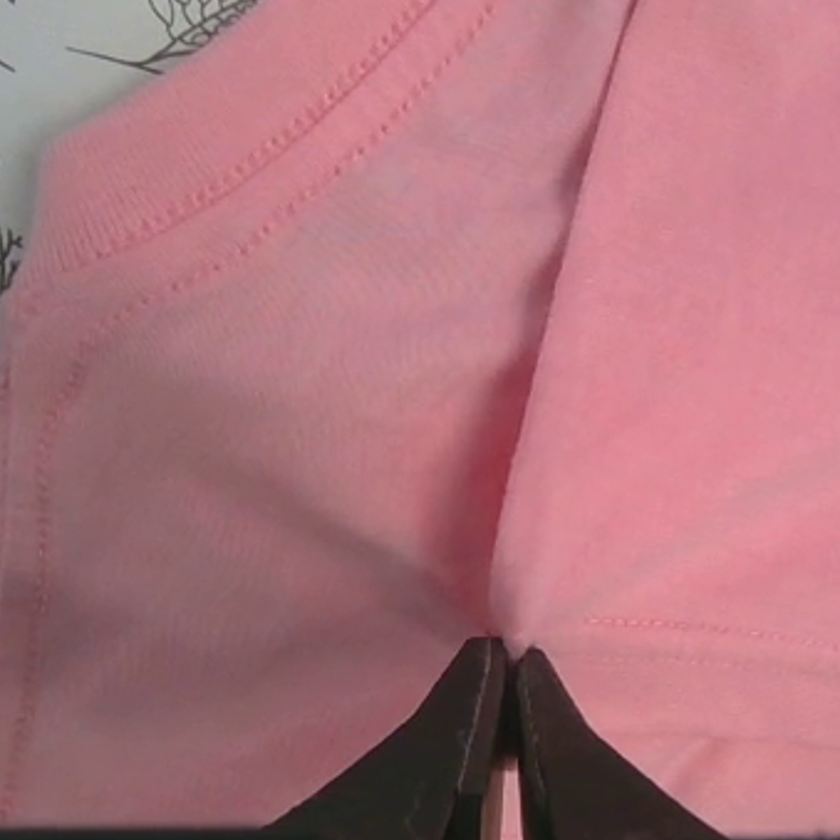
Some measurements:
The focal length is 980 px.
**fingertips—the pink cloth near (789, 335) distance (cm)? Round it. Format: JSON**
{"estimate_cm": 7}

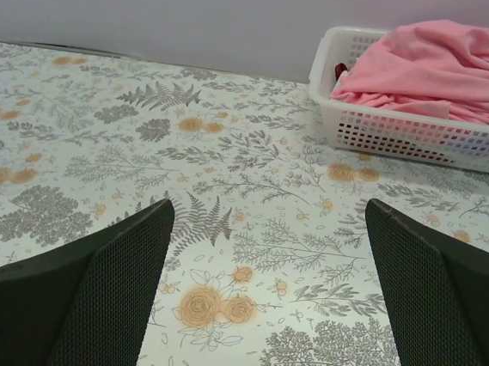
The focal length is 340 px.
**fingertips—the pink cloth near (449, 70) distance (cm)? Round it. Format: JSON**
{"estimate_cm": 42}

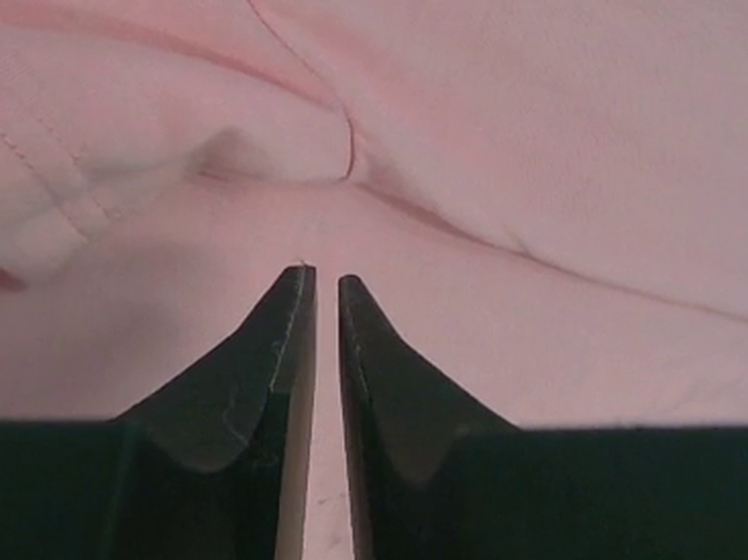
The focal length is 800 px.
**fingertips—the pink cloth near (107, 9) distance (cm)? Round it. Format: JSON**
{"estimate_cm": 7}

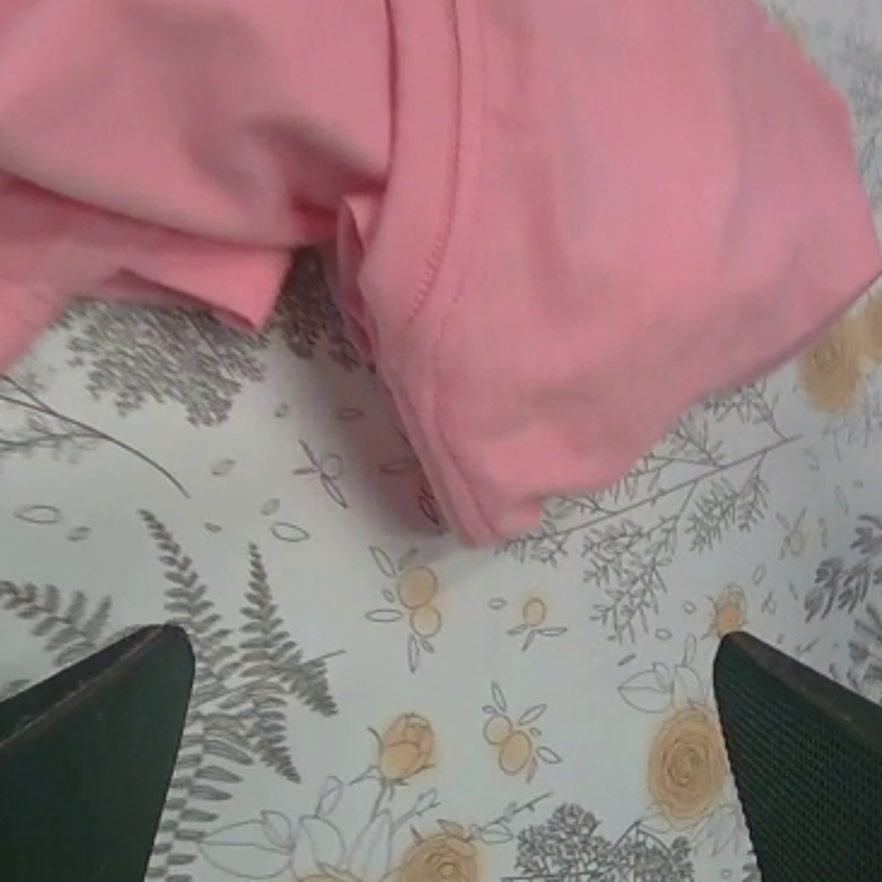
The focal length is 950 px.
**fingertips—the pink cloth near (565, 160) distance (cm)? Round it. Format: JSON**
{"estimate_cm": 13}

